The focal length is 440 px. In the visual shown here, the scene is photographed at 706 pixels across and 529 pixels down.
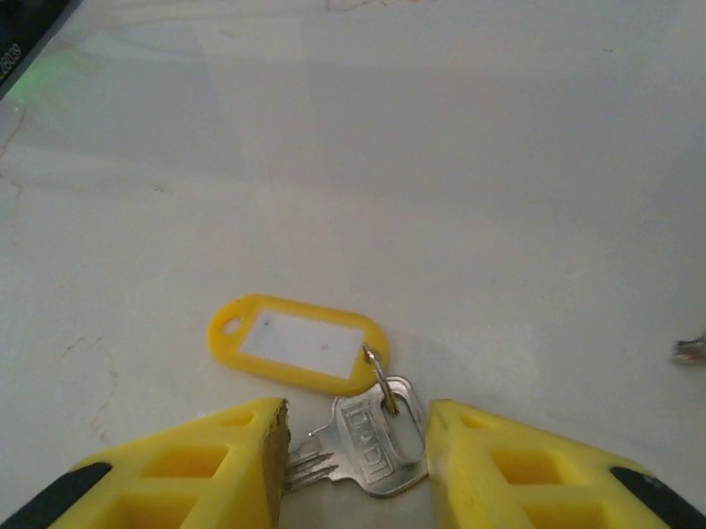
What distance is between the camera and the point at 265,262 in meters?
0.128

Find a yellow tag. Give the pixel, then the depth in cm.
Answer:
(299,345), 11.0 cm

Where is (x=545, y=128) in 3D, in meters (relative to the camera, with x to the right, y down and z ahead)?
(0.068, -0.048, 0.151)

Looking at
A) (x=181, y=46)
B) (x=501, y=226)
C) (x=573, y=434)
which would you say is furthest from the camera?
(x=181, y=46)

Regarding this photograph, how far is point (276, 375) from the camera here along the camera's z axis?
105 mm

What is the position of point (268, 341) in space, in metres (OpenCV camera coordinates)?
(-0.021, 0.020, 0.112)

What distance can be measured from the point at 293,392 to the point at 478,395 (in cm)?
4.4

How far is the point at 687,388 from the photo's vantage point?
9.7 cm

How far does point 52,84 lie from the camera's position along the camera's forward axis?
20.0cm

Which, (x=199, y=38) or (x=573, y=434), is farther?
(x=199, y=38)

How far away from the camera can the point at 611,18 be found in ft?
0.613

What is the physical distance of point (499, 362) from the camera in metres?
0.105

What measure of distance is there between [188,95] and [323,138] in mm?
69

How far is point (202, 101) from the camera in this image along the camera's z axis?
0.586 ft

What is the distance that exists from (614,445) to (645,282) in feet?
0.149

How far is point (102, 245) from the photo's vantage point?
0.138 metres

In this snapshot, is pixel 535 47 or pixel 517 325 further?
pixel 535 47

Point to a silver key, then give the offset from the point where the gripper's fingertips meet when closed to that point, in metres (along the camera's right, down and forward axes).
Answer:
[375,450], offset (0.004, 0.008, 0.002)

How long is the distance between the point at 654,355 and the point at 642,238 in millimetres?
36
